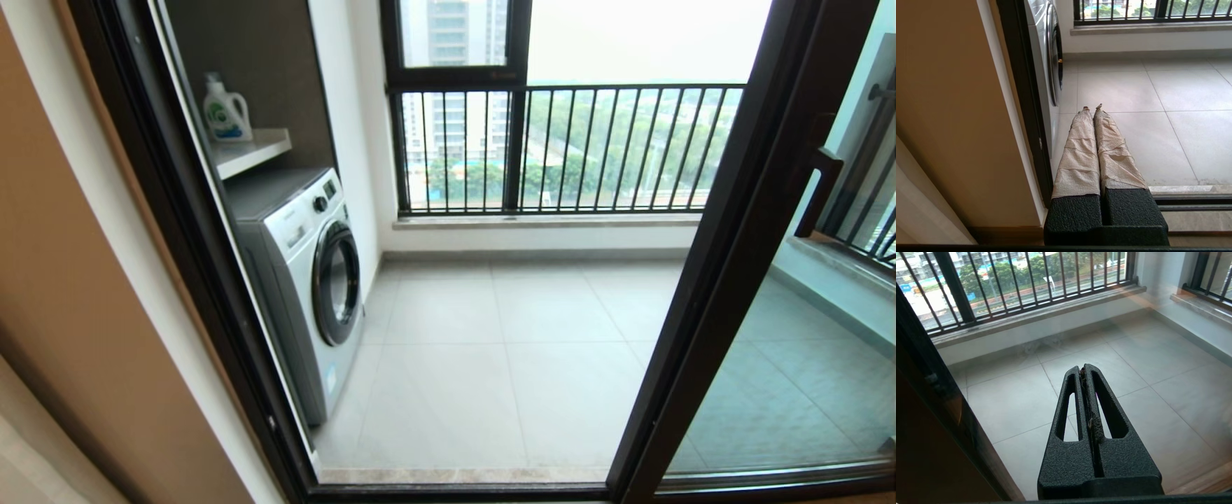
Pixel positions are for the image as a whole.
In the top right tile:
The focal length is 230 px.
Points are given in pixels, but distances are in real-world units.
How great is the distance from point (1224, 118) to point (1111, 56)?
105.3 centimetres

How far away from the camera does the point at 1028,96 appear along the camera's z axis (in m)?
0.598

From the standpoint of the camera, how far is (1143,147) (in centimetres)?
132.4

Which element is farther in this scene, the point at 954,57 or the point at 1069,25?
the point at 1069,25

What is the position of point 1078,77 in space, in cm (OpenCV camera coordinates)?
(11.9, -39.9, 188.1)

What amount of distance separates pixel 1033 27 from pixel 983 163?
1.539 feet

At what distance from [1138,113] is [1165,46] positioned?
86.7 cm

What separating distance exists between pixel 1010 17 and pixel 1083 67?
5.125ft

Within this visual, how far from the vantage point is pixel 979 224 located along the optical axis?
2.794ft

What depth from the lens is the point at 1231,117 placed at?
4.832 ft

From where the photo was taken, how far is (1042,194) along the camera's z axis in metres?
0.895

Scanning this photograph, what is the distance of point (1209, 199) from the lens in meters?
1.034

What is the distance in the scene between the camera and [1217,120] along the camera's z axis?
1465mm

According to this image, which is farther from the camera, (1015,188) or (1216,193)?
(1216,193)

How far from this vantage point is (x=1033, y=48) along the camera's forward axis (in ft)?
2.657

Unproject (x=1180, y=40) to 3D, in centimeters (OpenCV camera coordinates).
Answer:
(101.2, -74.8, 195.7)

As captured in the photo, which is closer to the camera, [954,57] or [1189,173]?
[954,57]
